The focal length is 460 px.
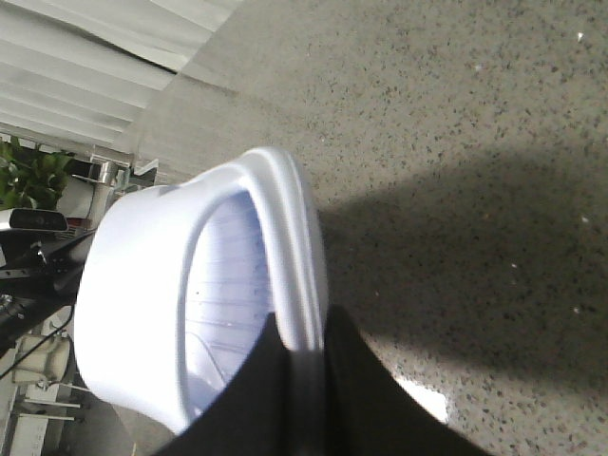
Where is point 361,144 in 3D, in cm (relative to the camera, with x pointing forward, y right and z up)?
(34.6, 4.0, 5.5)

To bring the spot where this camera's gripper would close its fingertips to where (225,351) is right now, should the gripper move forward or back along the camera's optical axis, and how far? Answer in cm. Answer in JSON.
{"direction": "forward", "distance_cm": 5.0}

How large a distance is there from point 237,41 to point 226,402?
659 mm

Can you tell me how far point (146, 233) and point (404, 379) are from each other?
17.6cm

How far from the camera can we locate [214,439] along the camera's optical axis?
65 mm

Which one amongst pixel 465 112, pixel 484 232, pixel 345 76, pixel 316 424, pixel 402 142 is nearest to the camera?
pixel 316 424

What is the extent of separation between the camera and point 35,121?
1461 mm

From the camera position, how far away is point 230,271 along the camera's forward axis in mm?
176

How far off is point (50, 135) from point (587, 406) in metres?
1.751

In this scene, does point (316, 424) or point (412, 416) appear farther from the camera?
point (316, 424)

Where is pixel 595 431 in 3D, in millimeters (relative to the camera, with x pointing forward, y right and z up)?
(175, 107, -80)

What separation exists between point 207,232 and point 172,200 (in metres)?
0.035

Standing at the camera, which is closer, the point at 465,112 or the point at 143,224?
the point at 143,224

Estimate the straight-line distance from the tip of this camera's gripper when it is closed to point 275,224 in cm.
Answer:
3.3

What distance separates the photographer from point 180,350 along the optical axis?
0.121 metres

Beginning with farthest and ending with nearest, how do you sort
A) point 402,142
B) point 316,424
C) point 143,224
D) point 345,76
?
point 345,76
point 402,142
point 143,224
point 316,424

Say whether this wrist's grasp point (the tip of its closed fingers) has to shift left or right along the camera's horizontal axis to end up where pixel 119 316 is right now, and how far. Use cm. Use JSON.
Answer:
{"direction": "left", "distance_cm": 5.7}

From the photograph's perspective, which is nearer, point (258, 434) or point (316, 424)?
point (258, 434)

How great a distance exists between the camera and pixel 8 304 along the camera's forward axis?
46.3cm

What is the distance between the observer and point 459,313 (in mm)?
238

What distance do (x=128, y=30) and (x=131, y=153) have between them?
0.487m

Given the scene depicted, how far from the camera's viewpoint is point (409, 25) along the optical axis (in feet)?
1.082

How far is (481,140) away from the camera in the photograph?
25.2cm

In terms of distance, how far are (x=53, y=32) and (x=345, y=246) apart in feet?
2.774

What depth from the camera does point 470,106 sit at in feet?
0.866

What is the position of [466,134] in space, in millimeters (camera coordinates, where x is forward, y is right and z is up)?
(262, 89, 47)

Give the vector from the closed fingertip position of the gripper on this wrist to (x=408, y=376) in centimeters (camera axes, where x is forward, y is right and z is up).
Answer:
(14.0, 5.5, -5.5)
